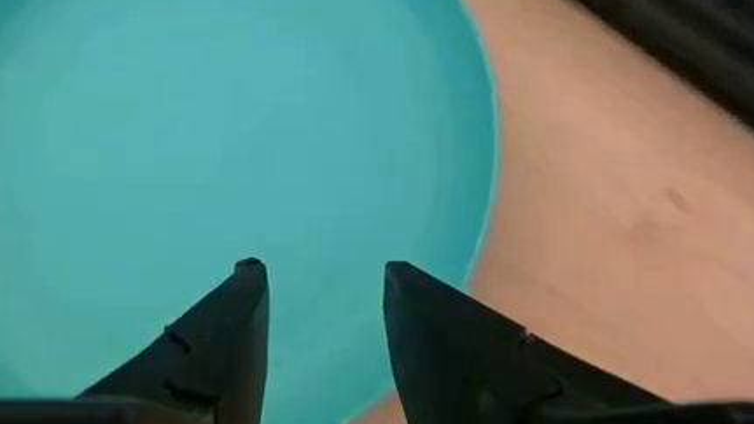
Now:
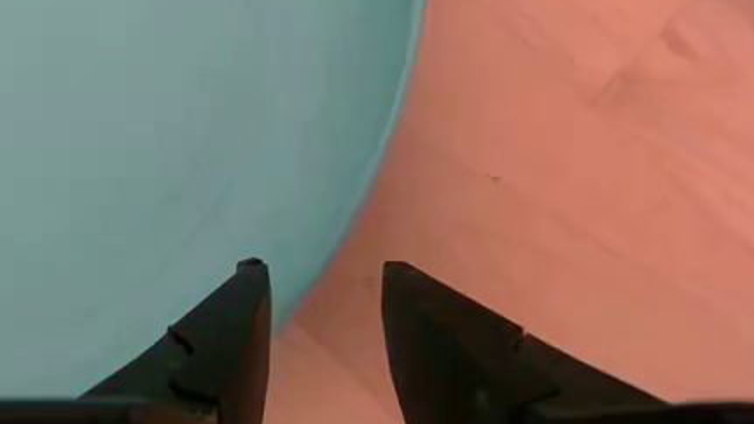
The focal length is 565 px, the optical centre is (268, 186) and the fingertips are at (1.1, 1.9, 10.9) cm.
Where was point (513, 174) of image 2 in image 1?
[565, 285]
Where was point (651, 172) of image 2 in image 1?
[666, 288]
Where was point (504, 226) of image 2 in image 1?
[559, 322]
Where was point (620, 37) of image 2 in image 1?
[636, 196]
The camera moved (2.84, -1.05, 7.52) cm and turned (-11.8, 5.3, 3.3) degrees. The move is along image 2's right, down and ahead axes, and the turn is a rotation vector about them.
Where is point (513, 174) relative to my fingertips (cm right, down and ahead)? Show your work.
Match in image 1: (565, 285)
Lens distortion: small
Without the rotation = (565, 285) rotated by (11.8, -5.3, -3.3) degrees = (500, 151)
Disparity in y = 151 − 174 = -23 px
Pixels from centre = 151 − 186 = -35 px
Depth = (focal length × move down − pixels from centre × move ahead) ÷ disparity = (565 × (-1.05) − (-35) × 7.52) ÷ (-23) = (-593.25 − (-263.2)) ÷ (-23) = -330.05 ÷ (-23) = 14.3 cm
Right of the camera = (x − centre x) × depth ÷ focal length = (513 − 268) × 14.3 ÷ 565 = 6.2 cm
Down from the camera = (y − centre y) × depth ÷ focal length = (174 − 186) × 14.3 ÷ 565 = -0.3 cm
From the fingertips = (right, down, depth) − fingertips = (6.2, -0.3, 14.3) − (1.1, 1.9, 10.9) = (5.1, -2.2, 3.4) cm
If I closed now, would that point be between the fingertips? no
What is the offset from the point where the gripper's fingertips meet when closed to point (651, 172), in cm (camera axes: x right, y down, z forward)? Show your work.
Match in image 1: (666, 288)
Lens distortion: small
Without the rotation = (666, 288) rotated by (11.8, -5.3, -3.3) degrees = (590, 148)
Disparity in x = 590 − 651 = -61 px
Pixels from centre = 590 − 268 = 322 px
Depth = (focal length × move right − pixels from centre × move ahead) ÷ disparity = (565 × 2.84 − 322 × 7.52) ÷ (-61) = (1604.6 − 2421.44) ÷ (-61) = -816.84 ÷ (-61) = 13.4 cm
Right of the camera = (x − centre x) × depth ÷ focal length = (651 − 268) × 13.4 ÷ 565 = 9.1 cm
Down from the camera = (y − centre y) × depth ÷ focal length = (172 − 186) × 13.4 ÷ 565 = -0.3 cm
From the fingertips = (right, down, depth) − fingertips = (9.1, -0.3, 13.4) − (1.1, 1.9, 10.9) = (8.0, -2.2, 2.5) cm
If I closed now, would that point be between the fingertips? no
